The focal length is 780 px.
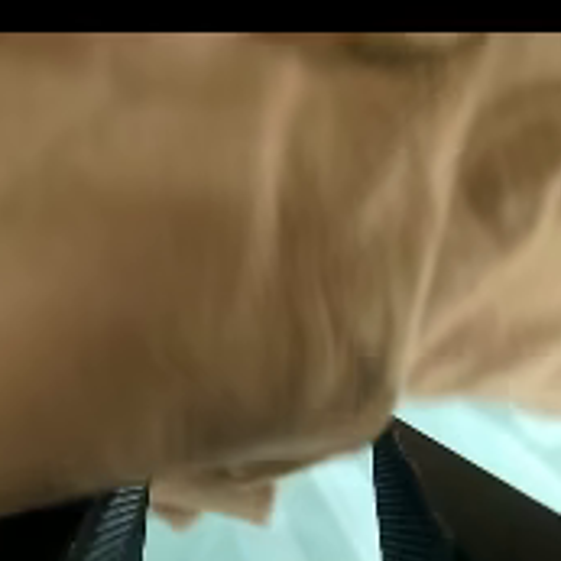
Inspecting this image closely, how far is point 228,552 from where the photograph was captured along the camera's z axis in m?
0.250

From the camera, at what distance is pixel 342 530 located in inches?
10.88

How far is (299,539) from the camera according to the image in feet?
0.876

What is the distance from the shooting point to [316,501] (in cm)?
25.6

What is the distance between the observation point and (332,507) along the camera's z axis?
0.862 ft

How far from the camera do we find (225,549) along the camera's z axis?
0.248 metres
